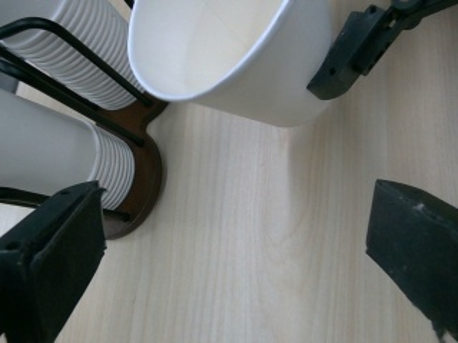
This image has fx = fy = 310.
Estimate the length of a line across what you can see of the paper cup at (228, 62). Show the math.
Physical span: about 7.7 cm
Edge pixels: (132, 62), (319, 62)
Apparent span = 319 - 132 = 187 px
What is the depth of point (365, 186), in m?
0.197
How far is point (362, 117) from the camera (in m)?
0.209
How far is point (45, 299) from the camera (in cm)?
6.3
